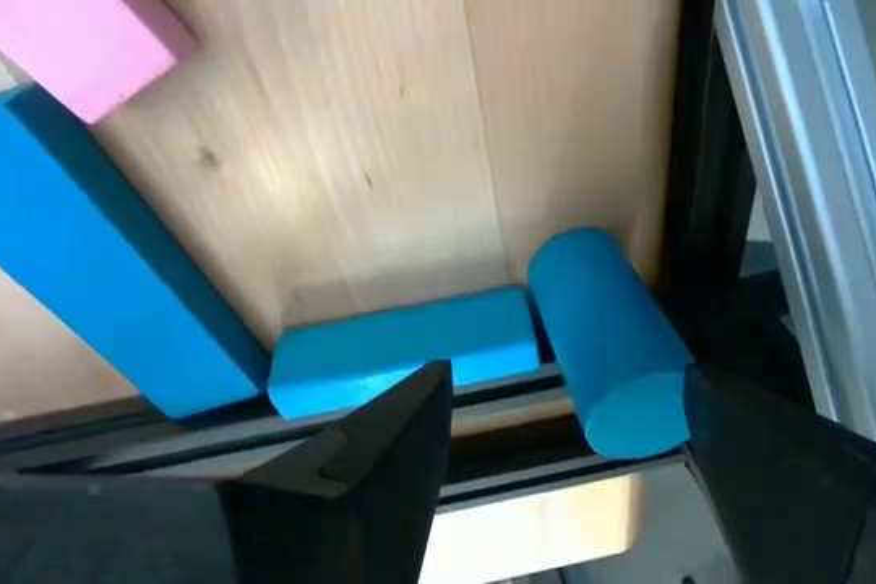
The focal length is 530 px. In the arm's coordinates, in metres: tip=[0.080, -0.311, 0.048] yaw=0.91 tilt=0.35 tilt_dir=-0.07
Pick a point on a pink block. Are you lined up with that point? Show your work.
Pink block: at (124, 47)
Going straight down, the gripper lands at: (500, 239)
Gap right in the picture ≈ -0.076 m
Gap up in the picture ≈ 0.060 m
Picture right, in the arm's axes = (cos(yaw), sin(yaw)) = (cos(0.91), sin(0.91)) = (0.614, 0.790)
Picture up, in the arm's axes = (-sin(yaw), cos(yaw)) = (-0.790, 0.614)
Move = gap right × picture right + gap up × picture up = -0.076 × (0.614, 0.790) + 0.060 × (-0.790, 0.614) = (-0.094, -0.023) m
Goal = tip + move = (0.080, -0.311) + (-0.094, -0.023) = (-0.014, -0.334) m
Distance to move = √((-0.094)² + (-0.023)²) = 0.097 m
Lined up (within 0.02 m)? 0.097 ≥ 0.02, so no
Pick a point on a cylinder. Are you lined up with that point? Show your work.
Cylinder: at (609, 339)
Going straight down, the gripper lands at: (500, 239)
Gap right in the picture ≈ 0.018 m
Gap up in the picture ≈ -0.001 m
Picture right, in the arm's axes = (cos(yaw), sin(yaw)) = (cos(0.91), sin(0.91)) = (0.614, 0.790)
Picture up, in the arm's axes = (-sin(yaw), cos(yaw)) = (-0.790, 0.614)
Move = gap right × picture right + gap up × picture up = 0.018 × (0.614, 0.790) + (-0.001) × (-0.790, 0.614) = (0.012, 0.014) m
Goal = tip + move = (0.080, -0.311) + (0.012, 0.014) = (0.092, -0.297) m
Distance to move = √(0.012² + 0.014²) = 0.018 m
Lined up (within 0.02 m)? 0.018 < 0.02, so yes
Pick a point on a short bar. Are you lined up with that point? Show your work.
Short bar: at (404, 344)
Going straight down, the gripper lands at: (500, 239)
Gap right in the picture ≈ -0.032 m
Gap up in the picture ≈ -0.022 m
Picture right, in the arm's axes = (cos(yaw), sin(yaw)) = (cos(0.91), sin(0.91)) = (0.614, 0.790)
Picture up, in the arm's axes = (-sin(yaw), cos(yaw)) = (-0.790, 0.614)
Move = gap right × picture right + gap up × picture up = -0.032 × (0.614, 0.790) + (-0.022) × (-0.790, 0.614) = (-0.002, -0.039) m
Goal = tip + move = (0.080, -0.311) + (-0.002, -0.039) = (0.078, -0.350) m
Distance to move = √((-0.002)² + (-0.039)²) = 0.039 m
Lined up (within 0.02 m)? 0.039 ≥ 0.02, so no
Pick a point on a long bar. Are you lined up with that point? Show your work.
Long bar: at (96, 258)
Going straight down, the gripper lands at: (500, 239)
Gap right in the picture ≈ -0.101 m
Gap up in the picture ≈ 0.015 m (measured in the arm's xy plane; from this camera angle, the point appears below the landing spot)
Picture right, in the arm's axes = (cos(yaw), sin(yaw)) = (cos(0.91), sin(0.91)) = (0.614, 0.790)
Picture up, in the arm's axes = (-sin(yaw), cos(yaw)) = (-0.790, 0.614)
Move = gap right × picture right + gap up × picture up = -0.101 × (0.614, 0.790) + 0.015 × (-0.790, 0.614) = (-0.074, -0.071) m
Goal = tip + move = (0.080, -0.311) + (-0.074, -0.071) = (0.006, -0.382) m
Distance to move = √((-0.074)² + (-0.071)²) = 0.103 m
Lined up (within 0.02 m)? 0.103 ≥ 0.02, so no
